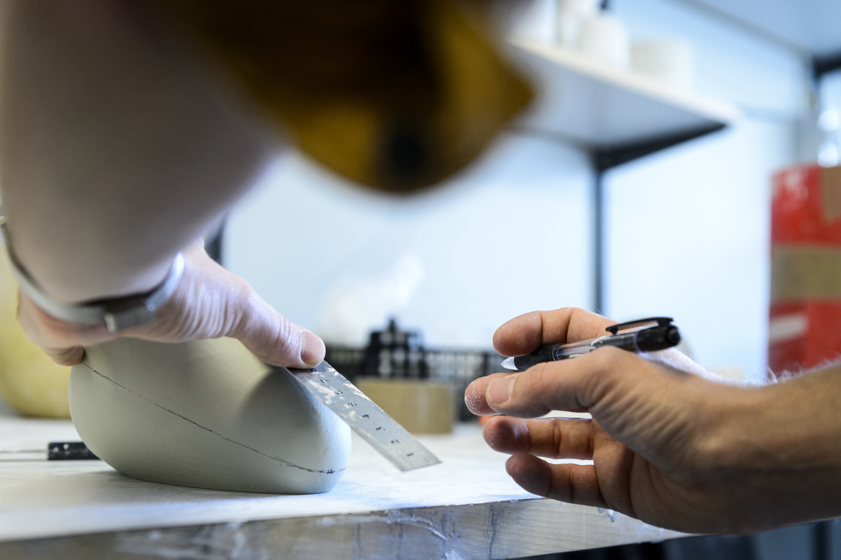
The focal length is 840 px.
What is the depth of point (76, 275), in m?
0.51
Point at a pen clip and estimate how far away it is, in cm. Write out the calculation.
Pixel: (639, 324)
Edges: (605, 330), (673, 319)
Span in pixels = √((673 − 605)² + (330 − 319)²) = 69 px
Real span ≈ 4.8 cm
Distance from the camera = focal length × real span ÷ span in pixels = 840 × 4.8 ÷ 69 = 58.4 cm
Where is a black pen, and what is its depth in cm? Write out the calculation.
Pixel: (625, 341)
Edges: (502, 364), (679, 329)
Span in pixels = √((679 − 502)² + (364 − 329)²) = 180 px
Real span ≈ 12.3 cm
Distance from the camera = focal length × real span ÷ span in pixels = 840 × 12.3 ÷ 180 = 57.4 cm
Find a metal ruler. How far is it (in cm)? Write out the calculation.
Pixel: (365, 417)
Edges: (286, 368), (427, 466)
Span in pixels = √((427 − 286)² + (466 − 368)²) = 172 px
Real span ≈ 12.6 cm
Distance from the camera = focal length × real span ÷ span in pixels = 840 × 12.6 ÷ 172 = 61.5 cm
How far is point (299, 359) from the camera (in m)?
0.65
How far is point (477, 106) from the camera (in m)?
0.31
